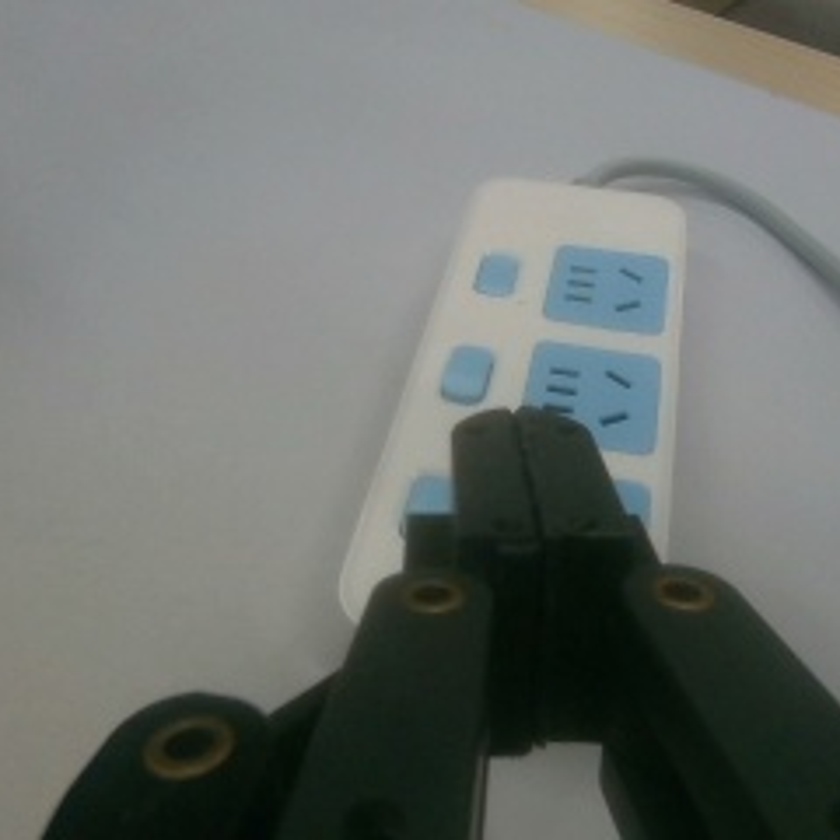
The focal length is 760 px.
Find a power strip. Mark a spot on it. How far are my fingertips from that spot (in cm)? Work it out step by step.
Where the fingertips would meet: at (506, 464), depth: about 11.2 cm
Power strip: at (554, 323), depth: about 21.5 cm
Forward = object depth - fingertip depth = 21.5 - 11.2 = 10.3 cm
Right of the fingertips: about 2.2 cm
Down from the fingertips: about -3.4 cm
Distance = sqrt(forward^2 + right^2 + down^2) = sqrt(10.3^2 + 2.2^2 + (-3.4)^2) = 11.1 cm
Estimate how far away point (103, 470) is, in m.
0.224
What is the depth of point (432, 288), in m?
0.270
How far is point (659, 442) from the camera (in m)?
0.189
